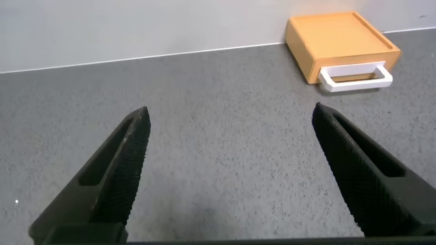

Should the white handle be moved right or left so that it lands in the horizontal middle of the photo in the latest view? left
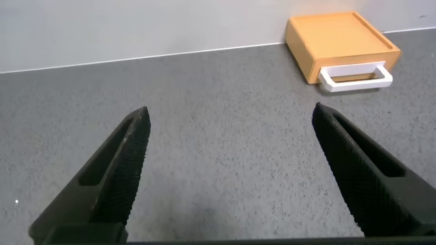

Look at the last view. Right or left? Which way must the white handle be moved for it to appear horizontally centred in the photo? left
